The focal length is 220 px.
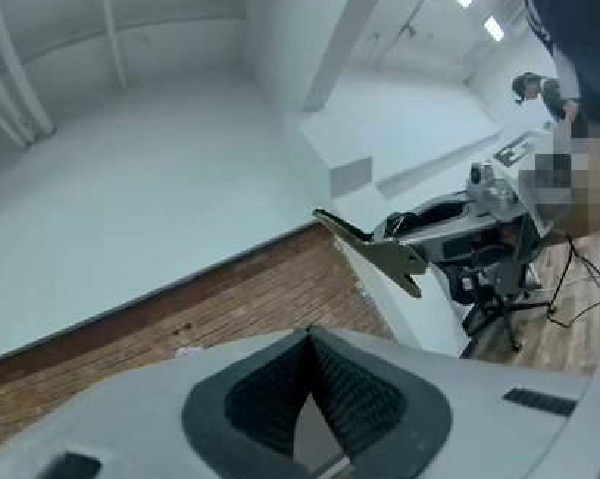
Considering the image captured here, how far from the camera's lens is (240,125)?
1.489m

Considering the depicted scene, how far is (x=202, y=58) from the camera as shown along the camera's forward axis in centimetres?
147.4

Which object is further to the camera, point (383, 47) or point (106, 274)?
point (383, 47)

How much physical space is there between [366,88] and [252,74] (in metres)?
1.352

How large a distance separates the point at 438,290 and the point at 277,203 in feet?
4.161

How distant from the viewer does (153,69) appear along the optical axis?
133.2cm

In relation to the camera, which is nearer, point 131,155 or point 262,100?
point 131,155

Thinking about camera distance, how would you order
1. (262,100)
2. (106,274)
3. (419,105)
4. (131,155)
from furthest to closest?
(419,105) → (262,100) → (131,155) → (106,274)

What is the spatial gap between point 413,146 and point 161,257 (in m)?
2.416

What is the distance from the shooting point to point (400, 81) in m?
2.608

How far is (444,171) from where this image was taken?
7.310 feet

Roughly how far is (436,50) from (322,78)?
3334 mm

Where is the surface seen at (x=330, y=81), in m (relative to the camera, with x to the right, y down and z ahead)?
(0.212, -1.078, 1.292)

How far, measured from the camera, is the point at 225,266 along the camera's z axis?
1.278 metres

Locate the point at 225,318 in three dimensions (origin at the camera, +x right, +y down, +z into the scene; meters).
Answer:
(-0.410, 0.444, 1.184)

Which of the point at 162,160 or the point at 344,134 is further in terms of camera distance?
the point at 344,134

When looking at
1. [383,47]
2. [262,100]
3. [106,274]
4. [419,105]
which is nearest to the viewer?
[106,274]

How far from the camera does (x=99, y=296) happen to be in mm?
891

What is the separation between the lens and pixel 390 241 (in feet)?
0.687

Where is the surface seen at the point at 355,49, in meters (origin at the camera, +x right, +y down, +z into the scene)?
(0.662, -2.215, 2.023)

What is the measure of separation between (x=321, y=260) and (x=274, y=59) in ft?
5.143

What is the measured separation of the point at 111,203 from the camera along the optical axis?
1.042m

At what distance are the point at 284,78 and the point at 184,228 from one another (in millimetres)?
1295
